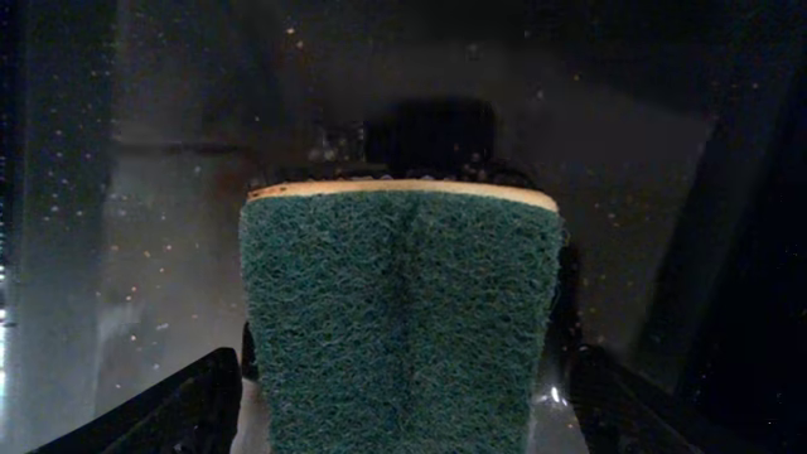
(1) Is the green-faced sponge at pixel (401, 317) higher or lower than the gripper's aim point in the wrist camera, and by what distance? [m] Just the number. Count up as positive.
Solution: +0.022
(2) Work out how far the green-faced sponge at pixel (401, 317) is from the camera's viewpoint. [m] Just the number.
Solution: 0.078
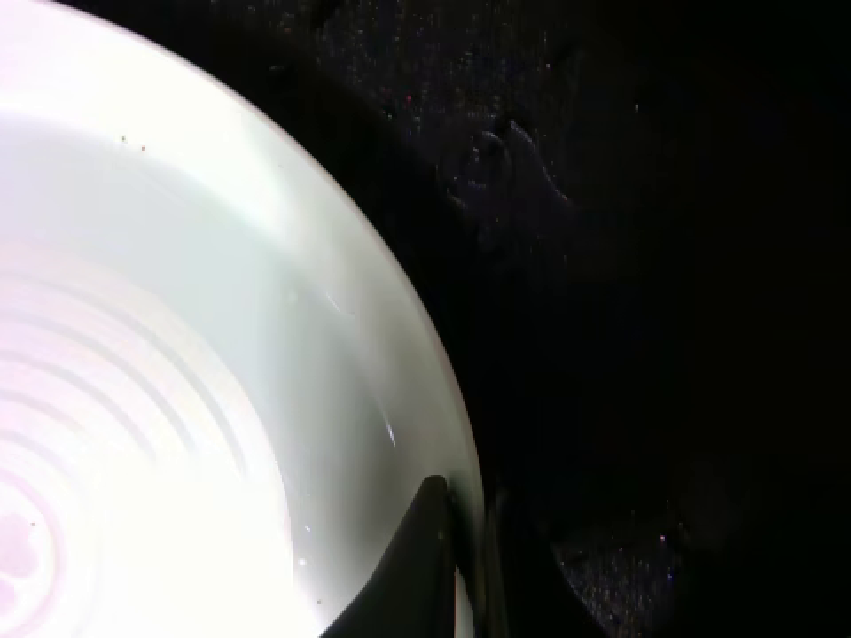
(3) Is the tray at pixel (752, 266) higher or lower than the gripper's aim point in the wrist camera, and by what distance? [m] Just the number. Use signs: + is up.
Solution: +0.036
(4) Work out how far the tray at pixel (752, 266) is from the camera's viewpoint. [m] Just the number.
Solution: 0.105
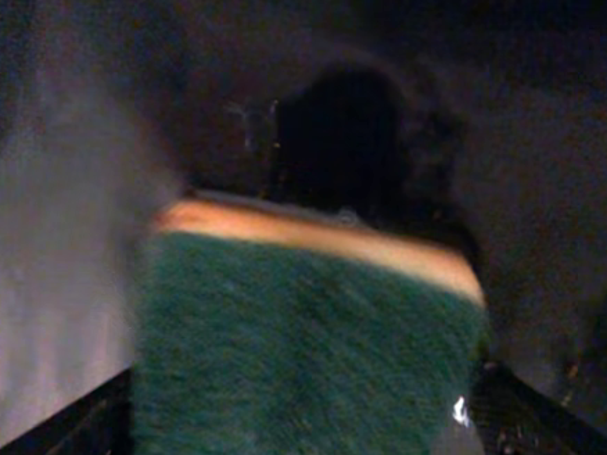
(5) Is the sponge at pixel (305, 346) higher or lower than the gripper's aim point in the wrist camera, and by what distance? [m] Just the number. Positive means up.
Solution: +0.020
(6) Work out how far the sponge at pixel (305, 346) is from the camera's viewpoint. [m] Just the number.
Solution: 0.079
